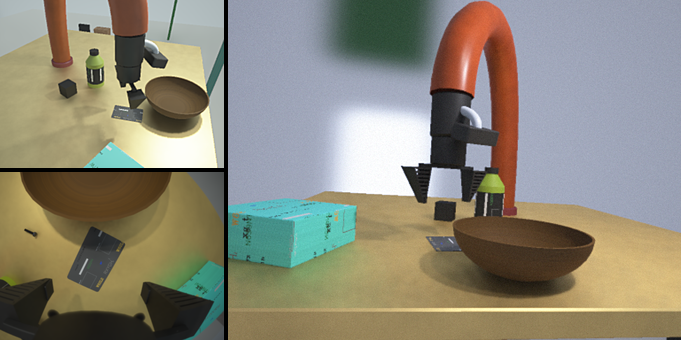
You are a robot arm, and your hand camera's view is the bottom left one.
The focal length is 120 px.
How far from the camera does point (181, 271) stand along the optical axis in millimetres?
189

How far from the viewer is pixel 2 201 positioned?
123mm

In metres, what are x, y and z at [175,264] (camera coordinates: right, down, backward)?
(0.108, 0.014, -0.184)

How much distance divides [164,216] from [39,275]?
216 mm

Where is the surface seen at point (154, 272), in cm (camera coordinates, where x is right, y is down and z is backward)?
(6.8, 2.6, -18.2)

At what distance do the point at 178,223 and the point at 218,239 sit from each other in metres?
0.131

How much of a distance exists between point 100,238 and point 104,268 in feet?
0.146

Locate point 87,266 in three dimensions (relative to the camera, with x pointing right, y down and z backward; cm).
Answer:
(-3.5, 1.5, -16.7)

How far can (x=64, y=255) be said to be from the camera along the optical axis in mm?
160

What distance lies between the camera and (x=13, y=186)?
12.1cm

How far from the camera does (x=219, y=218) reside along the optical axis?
0.175 metres

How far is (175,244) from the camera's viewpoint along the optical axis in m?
0.175

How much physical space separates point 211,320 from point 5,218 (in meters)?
0.456

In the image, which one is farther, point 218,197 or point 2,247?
point 218,197

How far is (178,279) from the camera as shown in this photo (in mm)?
193

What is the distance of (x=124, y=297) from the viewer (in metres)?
0.187

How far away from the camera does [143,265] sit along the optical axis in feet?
0.581

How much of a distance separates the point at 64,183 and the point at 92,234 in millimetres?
82

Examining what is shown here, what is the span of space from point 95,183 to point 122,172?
41 millimetres
